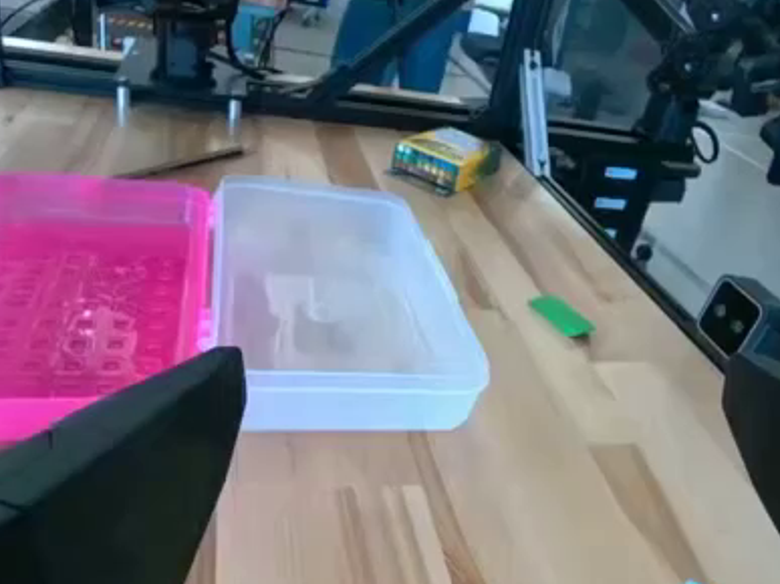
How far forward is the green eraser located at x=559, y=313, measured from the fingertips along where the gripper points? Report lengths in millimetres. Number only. 320
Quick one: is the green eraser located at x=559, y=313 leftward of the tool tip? No.
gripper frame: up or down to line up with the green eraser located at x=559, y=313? down
